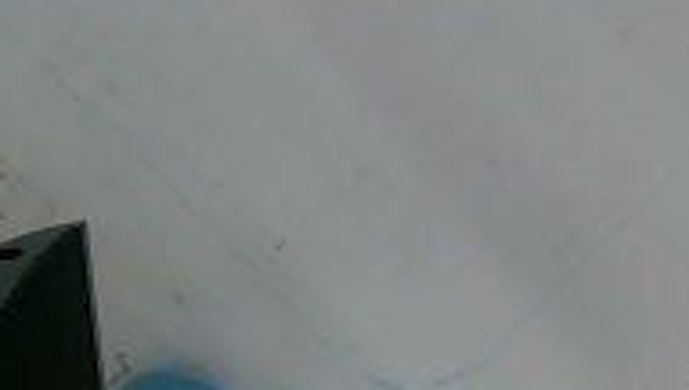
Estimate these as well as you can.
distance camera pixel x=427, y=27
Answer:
26cm
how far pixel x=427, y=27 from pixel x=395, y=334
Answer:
10cm
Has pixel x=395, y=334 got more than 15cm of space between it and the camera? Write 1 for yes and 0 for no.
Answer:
1
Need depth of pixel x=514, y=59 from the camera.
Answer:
26cm
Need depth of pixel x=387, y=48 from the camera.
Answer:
26cm
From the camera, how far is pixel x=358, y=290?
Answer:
26cm
